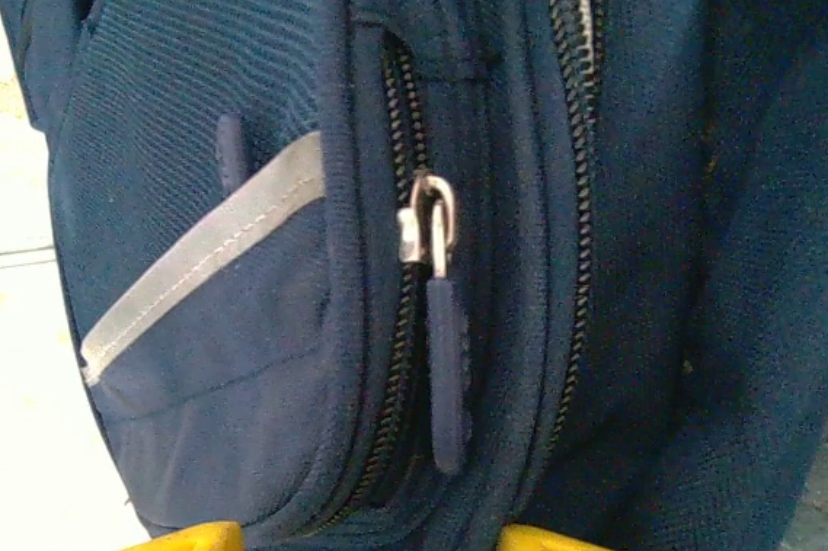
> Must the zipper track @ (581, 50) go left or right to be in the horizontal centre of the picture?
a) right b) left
b
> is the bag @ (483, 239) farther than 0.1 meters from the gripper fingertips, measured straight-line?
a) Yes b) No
b
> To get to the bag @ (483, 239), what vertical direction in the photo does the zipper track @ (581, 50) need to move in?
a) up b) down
b
